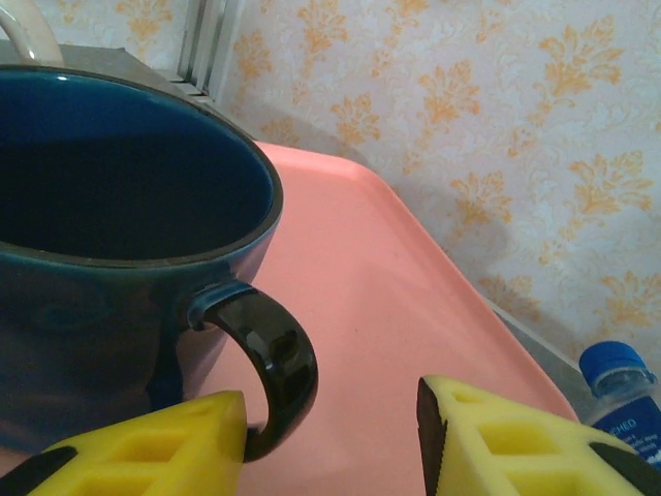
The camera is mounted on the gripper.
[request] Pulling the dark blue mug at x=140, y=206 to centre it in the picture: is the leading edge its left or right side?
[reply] right
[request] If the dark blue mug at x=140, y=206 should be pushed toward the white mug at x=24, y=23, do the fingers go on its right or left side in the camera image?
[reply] right
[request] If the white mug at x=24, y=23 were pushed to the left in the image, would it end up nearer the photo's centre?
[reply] no
